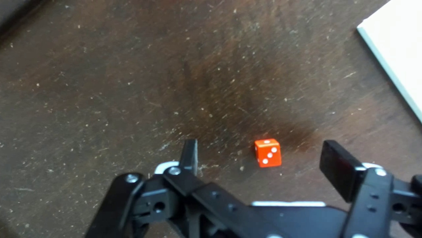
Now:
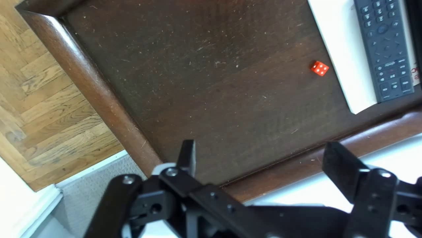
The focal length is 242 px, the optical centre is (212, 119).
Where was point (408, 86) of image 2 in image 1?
out of view
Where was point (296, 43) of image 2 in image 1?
[350, 109]
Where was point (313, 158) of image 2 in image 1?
out of view
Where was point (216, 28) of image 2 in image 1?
[189, 104]
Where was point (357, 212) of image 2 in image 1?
on the gripper
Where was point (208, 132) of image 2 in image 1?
out of view
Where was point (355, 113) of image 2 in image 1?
out of view
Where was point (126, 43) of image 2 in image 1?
[22, 157]
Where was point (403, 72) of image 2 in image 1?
out of view
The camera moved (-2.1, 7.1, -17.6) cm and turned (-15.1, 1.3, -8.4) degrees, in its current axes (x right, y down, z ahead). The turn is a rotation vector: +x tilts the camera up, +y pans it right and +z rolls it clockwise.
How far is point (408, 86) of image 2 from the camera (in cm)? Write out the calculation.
In image 1: out of view, so can't triangulate
Depth by eye ≈ 33.7 cm
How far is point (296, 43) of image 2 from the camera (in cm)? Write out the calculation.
In image 1: (350, 109)
Lens distortion: small
Without the rotation = (350, 109) rotated by (15.1, -1.3, 8.4) degrees = (352, 65)
Parallax in x = 352 - 296 = 56 px
Pixels from centre = 352 - 212 = 140 px
Depth = (focal length × move right - pixels from centre × move ahead) / parallax = (242 × (-2.1) - 140 × (-17.6)) / 56 = (-508.2 - (-2464)) / 56 = 1955.8 / 56 = 34.9 cm
